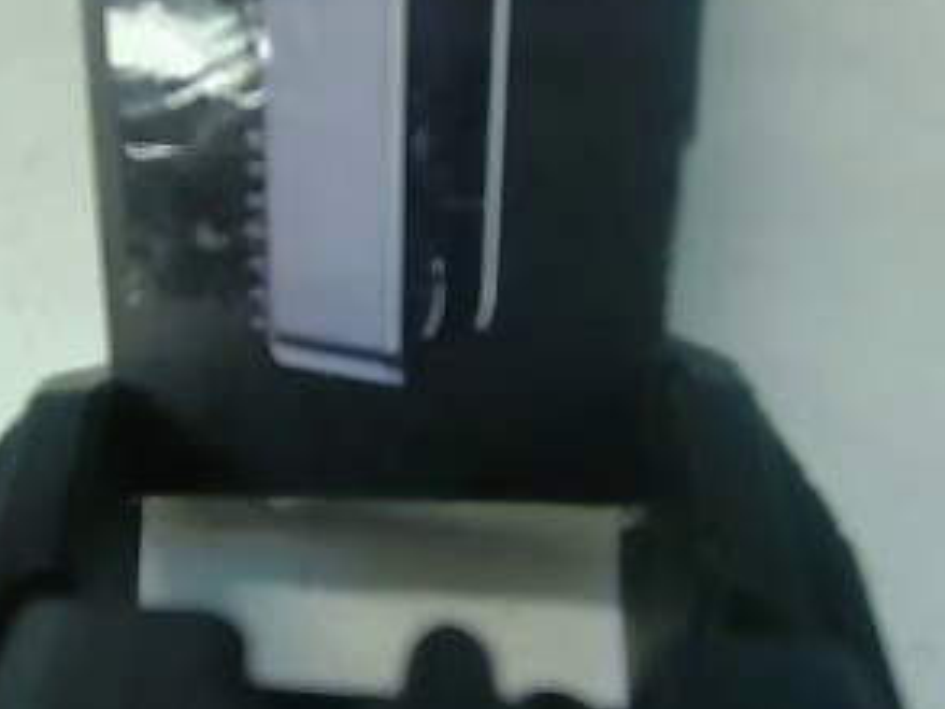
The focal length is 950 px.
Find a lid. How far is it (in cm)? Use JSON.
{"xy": [398, 27], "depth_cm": 9.7}
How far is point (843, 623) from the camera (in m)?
0.074
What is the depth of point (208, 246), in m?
0.100
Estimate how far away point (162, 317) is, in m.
0.102
